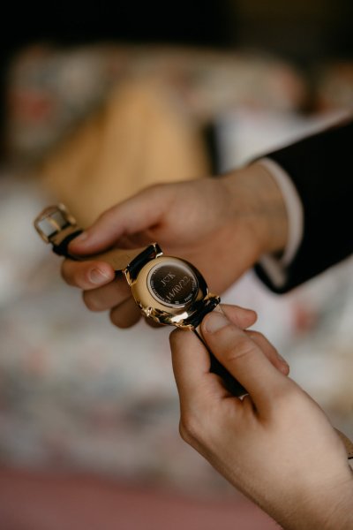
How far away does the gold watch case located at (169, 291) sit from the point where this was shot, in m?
Around 0.359 m.

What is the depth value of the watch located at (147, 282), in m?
Around 0.360 m.

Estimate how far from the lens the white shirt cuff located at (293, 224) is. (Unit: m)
Around 0.455 m.

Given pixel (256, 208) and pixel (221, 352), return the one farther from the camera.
Pixel (256, 208).

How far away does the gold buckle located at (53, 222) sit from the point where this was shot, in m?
Around 0.406 m.

